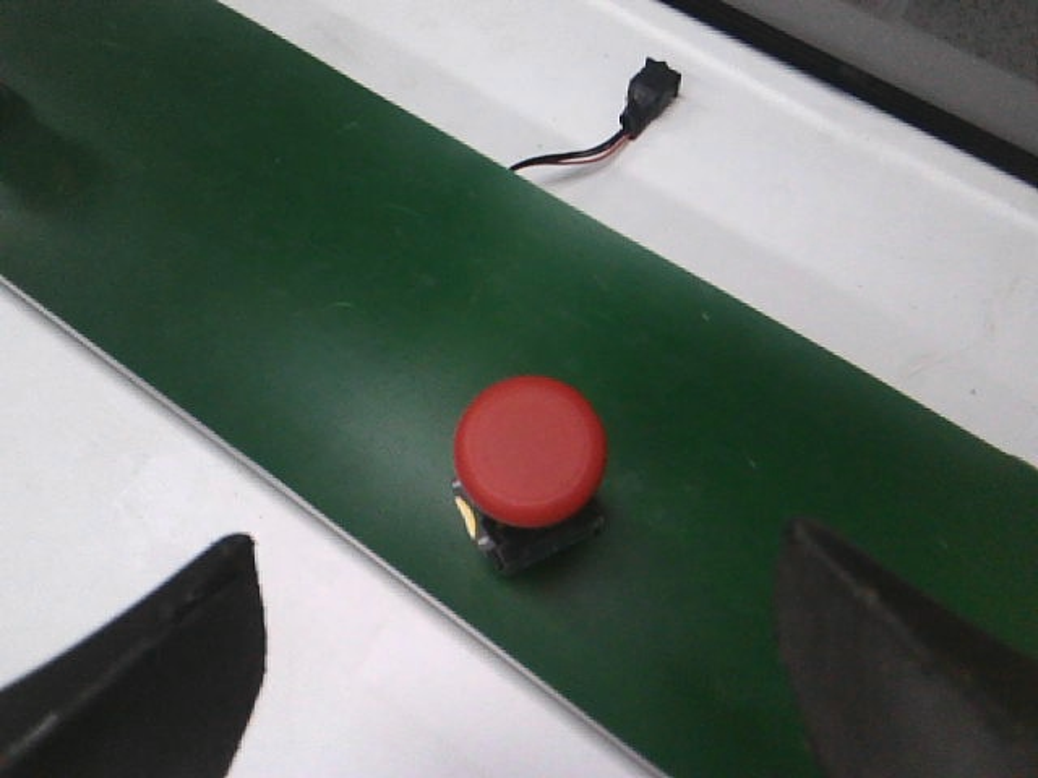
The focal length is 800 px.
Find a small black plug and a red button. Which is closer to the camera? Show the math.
Small black plug: pixel (654, 88), depth ≈ 40.2 cm
Red button: pixel (531, 436), depth ≈ 21.1 cm
Comparison: 21.1 < 40.2
Closer to the camera: red button
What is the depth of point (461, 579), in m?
0.256
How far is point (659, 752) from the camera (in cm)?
23.5
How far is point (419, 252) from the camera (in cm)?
30.8
